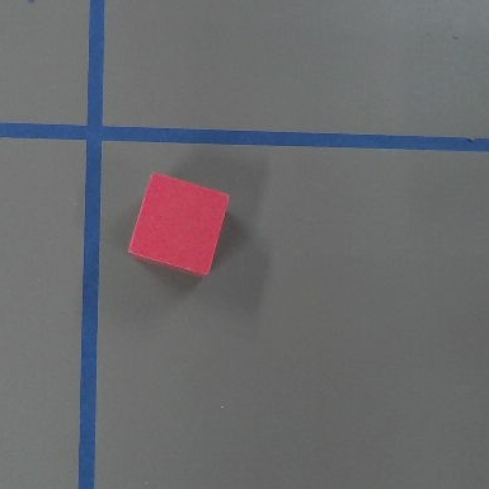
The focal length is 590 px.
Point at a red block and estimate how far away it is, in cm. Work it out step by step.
Position in the image: (180, 220)
Edge pixels: (167, 265), (191, 183)
Size in the image = √((191 - 167)² + (265 - 183)²) = 85 px
Real size ≈ 5.1 cm
Distance from the camera = focal length × real size / size in the image = 590 × 5.1 / 85 = 35.4 cm
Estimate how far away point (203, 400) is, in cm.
39.4
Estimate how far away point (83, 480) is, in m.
0.381
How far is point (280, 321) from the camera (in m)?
0.405
